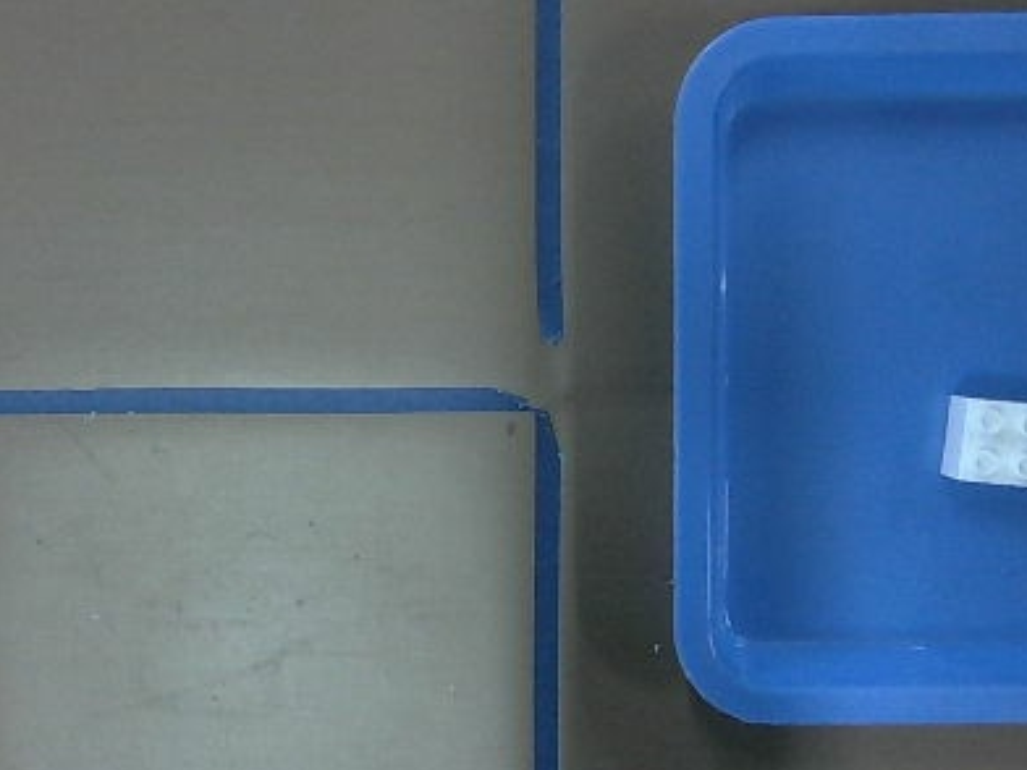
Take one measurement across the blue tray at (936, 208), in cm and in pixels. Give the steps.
Real span ≈ 26.4 cm
Edge pixels: (985, 17), (985, 721)
Span in pixels = 721 − 17 = 704 px
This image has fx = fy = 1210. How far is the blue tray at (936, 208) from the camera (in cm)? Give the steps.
Depth = focal length × real span ÷ span in pixels = 1210 × 26.4 ÷ 704 = 45.4 cm
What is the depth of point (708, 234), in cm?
45.4
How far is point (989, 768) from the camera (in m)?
0.500
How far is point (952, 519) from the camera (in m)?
0.490
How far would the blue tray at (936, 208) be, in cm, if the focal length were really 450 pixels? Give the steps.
Depth = focal length × real span ÷ span in pixels = 450 × 26.4 ÷ 704 = 16.9 cm
